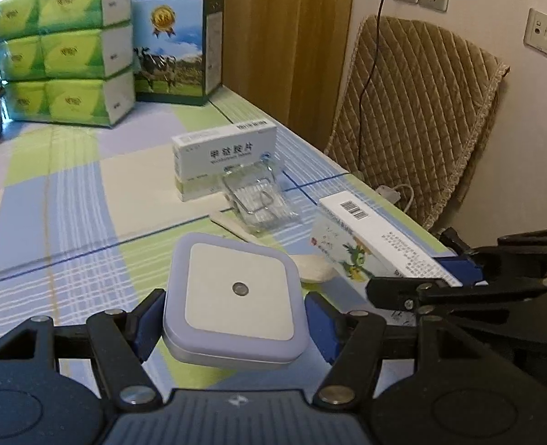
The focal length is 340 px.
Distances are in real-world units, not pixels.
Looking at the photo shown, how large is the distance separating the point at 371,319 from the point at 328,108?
103.3 cm

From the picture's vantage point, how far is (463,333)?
0.083 metres

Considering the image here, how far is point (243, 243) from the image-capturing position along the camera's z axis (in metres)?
0.167

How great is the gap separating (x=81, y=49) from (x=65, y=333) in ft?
1.619

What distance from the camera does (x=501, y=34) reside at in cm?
53.9

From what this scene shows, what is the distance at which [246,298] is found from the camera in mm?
143

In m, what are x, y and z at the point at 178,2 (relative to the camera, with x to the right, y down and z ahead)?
(-0.149, -0.364, 0.460)

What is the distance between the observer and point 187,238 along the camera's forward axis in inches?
6.12

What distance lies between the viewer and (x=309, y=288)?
0.975 feet

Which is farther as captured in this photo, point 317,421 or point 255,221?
point 255,221

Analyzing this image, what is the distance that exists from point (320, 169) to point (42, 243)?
1.173ft

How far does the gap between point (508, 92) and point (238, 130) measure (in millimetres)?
648

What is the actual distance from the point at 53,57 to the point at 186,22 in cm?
23.1

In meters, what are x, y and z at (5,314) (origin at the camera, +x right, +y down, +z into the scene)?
(-0.235, 0.085, 0.224)

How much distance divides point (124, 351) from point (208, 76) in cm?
59.0

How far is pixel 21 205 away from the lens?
0.332 metres

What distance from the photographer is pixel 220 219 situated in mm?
358

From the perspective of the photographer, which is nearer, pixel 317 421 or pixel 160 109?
pixel 317 421

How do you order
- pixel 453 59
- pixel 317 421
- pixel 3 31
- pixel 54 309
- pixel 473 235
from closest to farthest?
pixel 317 421 → pixel 54 309 → pixel 3 31 → pixel 453 59 → pixel 473 235

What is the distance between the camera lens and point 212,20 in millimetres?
521

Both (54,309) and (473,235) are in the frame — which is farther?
(473,235)

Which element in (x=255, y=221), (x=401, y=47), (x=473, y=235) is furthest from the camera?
(x=473, y=235)

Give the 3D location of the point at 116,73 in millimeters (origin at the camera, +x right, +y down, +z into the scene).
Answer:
(-247, -239, 464)
